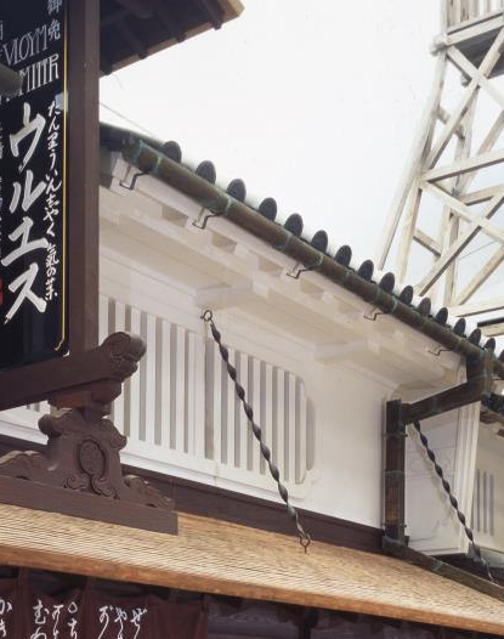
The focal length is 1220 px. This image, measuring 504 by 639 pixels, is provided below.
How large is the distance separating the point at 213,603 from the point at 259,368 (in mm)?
2394

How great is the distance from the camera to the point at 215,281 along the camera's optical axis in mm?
8345

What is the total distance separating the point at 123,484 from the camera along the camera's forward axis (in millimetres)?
6406

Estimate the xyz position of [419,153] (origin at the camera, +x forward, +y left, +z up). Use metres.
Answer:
(18.79, -2.48, 2.42)

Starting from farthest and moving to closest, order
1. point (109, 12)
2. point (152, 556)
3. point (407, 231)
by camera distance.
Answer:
point (407, 231) > point (109, 12) > point (152, 556)

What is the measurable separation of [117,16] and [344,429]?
4.43 meters

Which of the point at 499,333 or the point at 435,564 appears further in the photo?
the point at 499,333

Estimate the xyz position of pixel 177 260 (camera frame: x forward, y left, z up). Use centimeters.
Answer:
(796, 48, 37)

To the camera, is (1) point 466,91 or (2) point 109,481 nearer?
(2) point 109,481

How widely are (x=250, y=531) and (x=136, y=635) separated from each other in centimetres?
211

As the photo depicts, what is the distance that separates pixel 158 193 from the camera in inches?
273

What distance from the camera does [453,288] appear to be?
19687 mm

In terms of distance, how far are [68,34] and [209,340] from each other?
9.44 ft

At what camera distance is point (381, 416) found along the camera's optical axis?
35.7ft

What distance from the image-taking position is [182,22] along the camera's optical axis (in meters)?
7.07

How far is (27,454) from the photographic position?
580cm

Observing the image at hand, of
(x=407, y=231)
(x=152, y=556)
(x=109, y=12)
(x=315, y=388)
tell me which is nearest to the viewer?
(x=152, y=556)

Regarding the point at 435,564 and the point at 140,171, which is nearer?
the point at 140,171

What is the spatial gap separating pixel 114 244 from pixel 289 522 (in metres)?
2.93

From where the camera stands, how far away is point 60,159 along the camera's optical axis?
6.04m

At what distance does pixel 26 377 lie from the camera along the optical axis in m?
5.94

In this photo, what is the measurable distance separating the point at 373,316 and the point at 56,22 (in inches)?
147

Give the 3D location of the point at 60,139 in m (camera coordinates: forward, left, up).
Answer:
(6.08, 0.94, 0.87)
